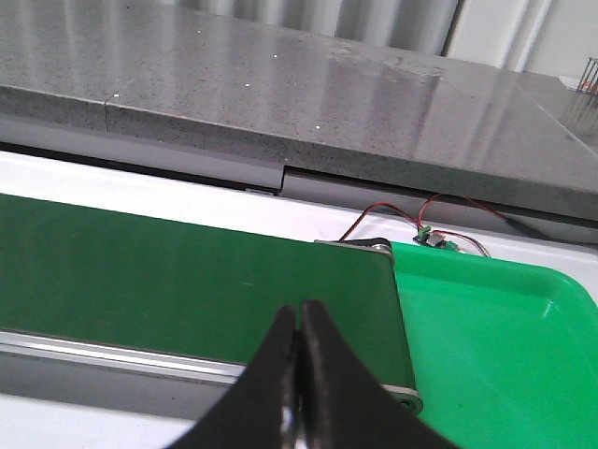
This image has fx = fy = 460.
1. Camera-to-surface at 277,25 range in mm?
roughly 1091 mm
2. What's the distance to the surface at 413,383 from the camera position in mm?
roughly 323 mm
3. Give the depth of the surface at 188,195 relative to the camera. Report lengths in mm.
roughly 600 mm
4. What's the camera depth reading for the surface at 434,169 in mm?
roughly 585 mm
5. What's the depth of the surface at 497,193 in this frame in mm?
roughly 597 mm
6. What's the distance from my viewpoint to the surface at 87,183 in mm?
roughly 585 mm
